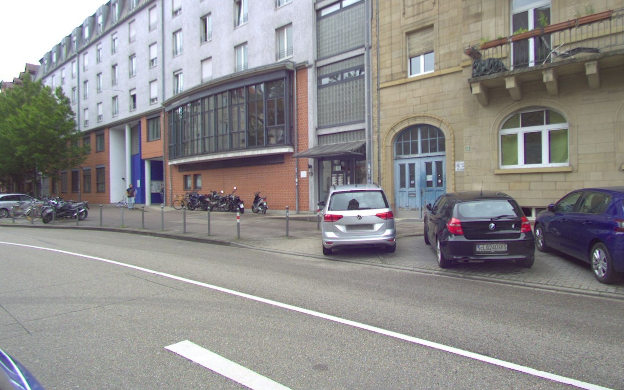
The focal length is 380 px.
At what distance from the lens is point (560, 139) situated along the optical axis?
457 inches

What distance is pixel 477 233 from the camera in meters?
6.68

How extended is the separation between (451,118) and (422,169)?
221 cm

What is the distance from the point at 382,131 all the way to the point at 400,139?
135 cm

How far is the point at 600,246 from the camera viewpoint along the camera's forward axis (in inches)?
239

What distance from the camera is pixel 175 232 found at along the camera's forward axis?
1478 centimetres

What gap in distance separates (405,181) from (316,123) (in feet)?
16.7

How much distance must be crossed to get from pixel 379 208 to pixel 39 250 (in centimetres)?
955

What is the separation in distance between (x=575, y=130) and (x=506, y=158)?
2244 millimetres

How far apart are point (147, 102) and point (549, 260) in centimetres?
2979

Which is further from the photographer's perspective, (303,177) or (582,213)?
(303,177)

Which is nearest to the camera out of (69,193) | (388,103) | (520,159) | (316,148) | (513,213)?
(513,213)

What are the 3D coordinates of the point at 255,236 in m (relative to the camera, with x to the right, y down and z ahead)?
(-1.85, 1.31, 12.64)

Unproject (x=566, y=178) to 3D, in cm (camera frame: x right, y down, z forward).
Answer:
(752, -47, 1106)

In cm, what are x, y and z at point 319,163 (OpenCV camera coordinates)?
(37, -150, 1876)

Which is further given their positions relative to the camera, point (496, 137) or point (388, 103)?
point (388, 103)

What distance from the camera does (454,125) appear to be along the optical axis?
44.8 feet

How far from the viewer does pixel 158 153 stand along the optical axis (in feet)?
94.9

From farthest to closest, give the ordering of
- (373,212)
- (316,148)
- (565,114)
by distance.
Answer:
(316,148)
(565,114)
(373,212)

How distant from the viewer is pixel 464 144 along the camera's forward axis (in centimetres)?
1339

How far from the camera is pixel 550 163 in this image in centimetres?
1152

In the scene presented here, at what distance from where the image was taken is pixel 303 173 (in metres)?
18.8

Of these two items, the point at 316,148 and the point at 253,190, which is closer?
the point at 316,148
